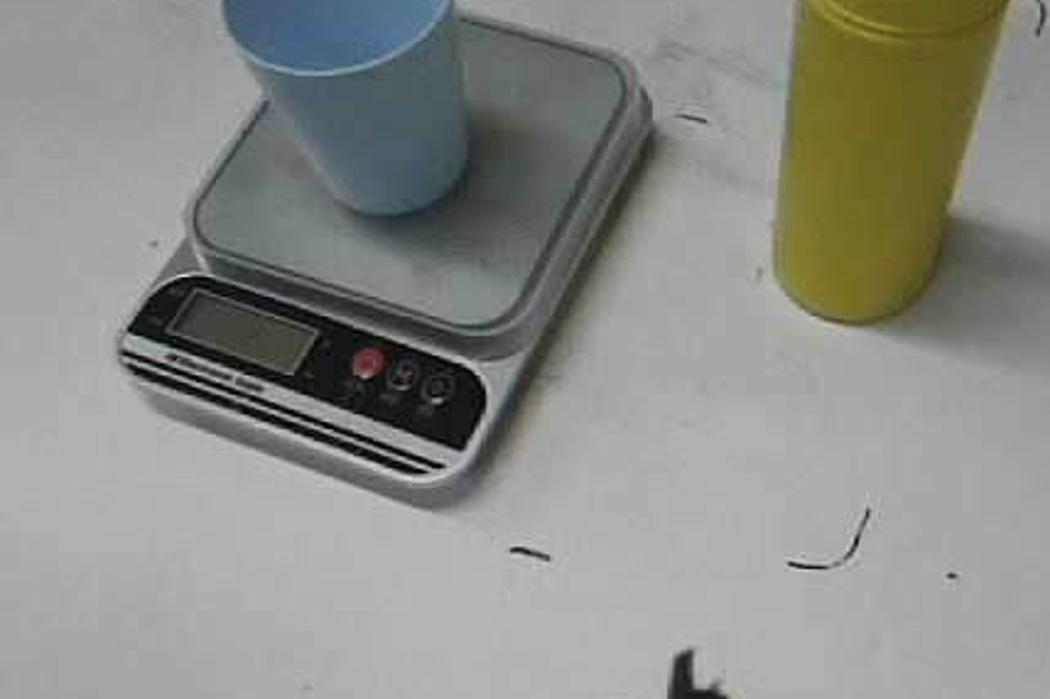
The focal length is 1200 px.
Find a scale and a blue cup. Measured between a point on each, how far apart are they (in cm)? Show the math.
Scale: at (329, 334), depth ≈ 45.1 cm
Blue cup: at (339, 8), depth ≈ 42.9 cm
Gap in the image plane ≈ 11.3 cm
Depth gap = 45.1 - 42.9 = 2.2 cm
Distance = √(gap in the image plane² + depth gap²) = √(11.3² + 2.2²) = 11.5 cm
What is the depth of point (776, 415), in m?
0.454
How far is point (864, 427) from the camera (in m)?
0.451
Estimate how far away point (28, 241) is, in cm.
50.4
